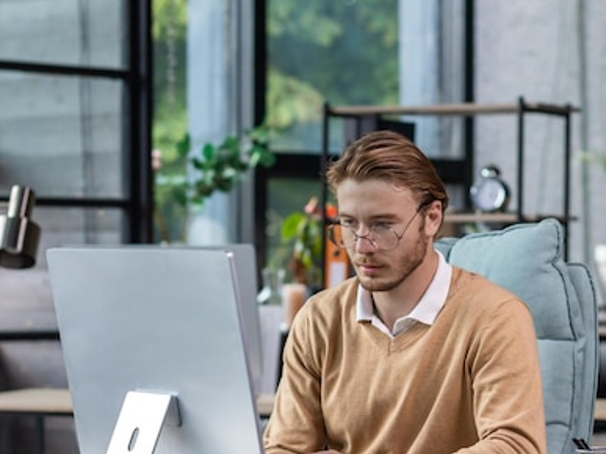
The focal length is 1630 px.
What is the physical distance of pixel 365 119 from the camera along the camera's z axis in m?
5.92

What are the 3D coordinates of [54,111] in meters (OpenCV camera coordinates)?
(-0.88, -0.41, 5.76)

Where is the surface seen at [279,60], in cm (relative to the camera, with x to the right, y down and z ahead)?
(-10, -70, 685)

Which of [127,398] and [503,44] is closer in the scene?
[127,398]

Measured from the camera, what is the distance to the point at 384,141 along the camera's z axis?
8.01ft

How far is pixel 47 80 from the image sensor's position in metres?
5.75

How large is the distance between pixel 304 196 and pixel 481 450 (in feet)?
15.2

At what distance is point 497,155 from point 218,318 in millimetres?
5621

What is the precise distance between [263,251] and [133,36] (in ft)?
3.71

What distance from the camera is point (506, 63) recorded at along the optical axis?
25.0 ft

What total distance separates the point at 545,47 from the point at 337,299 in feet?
17.2

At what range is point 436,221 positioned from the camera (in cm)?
249

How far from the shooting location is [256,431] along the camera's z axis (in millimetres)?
2041

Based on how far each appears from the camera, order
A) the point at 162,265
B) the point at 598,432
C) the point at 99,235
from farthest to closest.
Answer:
the point at 99,235
the point at 598,432
the point at 162,265

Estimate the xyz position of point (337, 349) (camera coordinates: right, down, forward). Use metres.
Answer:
(0.05, 0.20, 2.59)

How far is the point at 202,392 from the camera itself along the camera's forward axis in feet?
6.84

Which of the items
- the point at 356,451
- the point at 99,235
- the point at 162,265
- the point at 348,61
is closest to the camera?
the point at 162,265

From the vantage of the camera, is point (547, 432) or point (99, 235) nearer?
point (547, 432)

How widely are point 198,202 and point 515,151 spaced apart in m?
2.00

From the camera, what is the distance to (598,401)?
13.8 ft

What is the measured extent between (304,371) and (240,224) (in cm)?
411

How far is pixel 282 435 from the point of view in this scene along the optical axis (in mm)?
2586

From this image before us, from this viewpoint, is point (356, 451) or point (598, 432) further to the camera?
point (598, 432)
